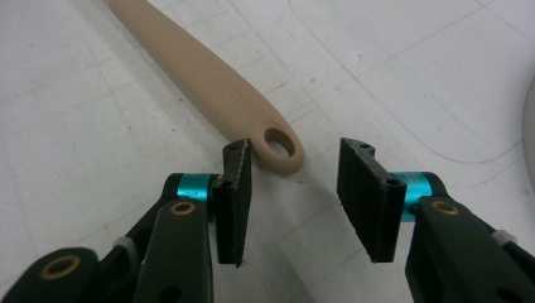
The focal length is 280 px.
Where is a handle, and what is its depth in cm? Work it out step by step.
Pixel: (229, 101)
Edges: (189, 98), (224, 63)
Span in pixels = sqrt((224 - 189)**2 + (98 - 63)**2) = 49 px
Actual span ~ 2.1 cm
Distance from the camera = focal length * actual span / span in pixels = 280 * 2.1 / 49 = 12.0 cm
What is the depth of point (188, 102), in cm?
12.8
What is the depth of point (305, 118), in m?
0.126
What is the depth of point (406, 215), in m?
0.072
